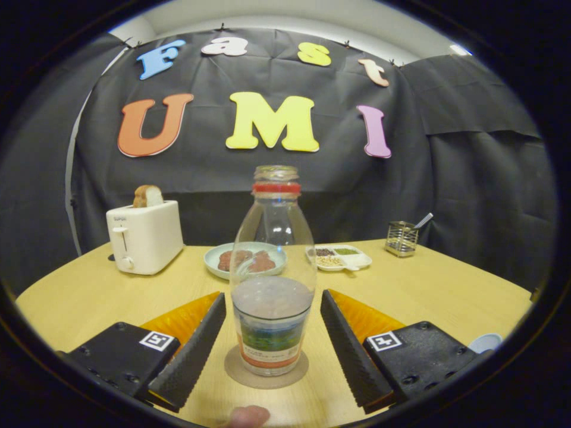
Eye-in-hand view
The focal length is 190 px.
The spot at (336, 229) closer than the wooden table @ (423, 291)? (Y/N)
N
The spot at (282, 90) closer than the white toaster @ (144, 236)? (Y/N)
N
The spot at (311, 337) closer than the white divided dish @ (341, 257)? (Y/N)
Y
